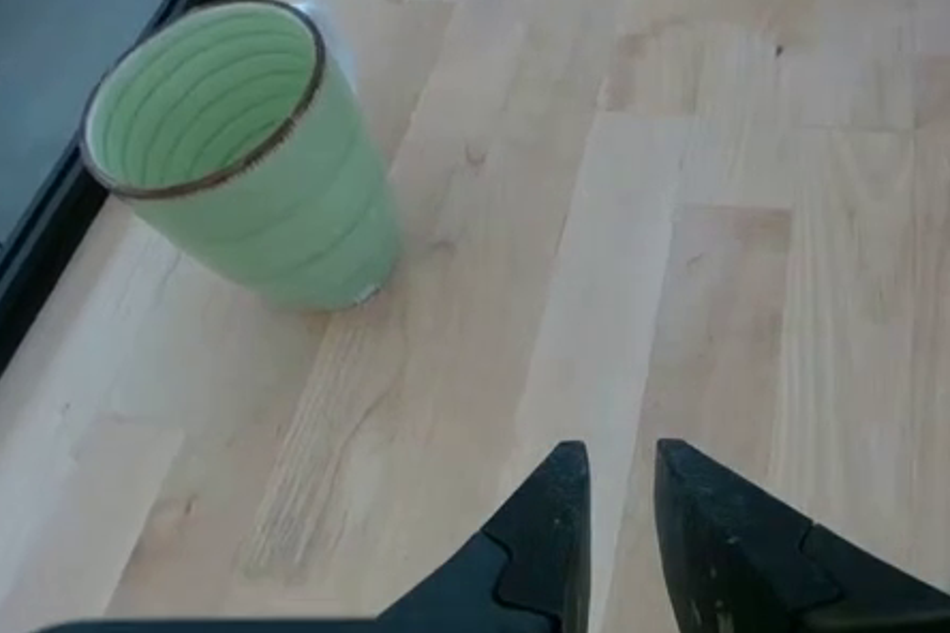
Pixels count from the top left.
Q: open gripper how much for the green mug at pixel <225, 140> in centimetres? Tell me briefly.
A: 8.0 centimetres or so.
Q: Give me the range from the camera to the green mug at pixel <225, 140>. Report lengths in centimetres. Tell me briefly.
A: Roughly 27.8 centimetres from the viewpoint.
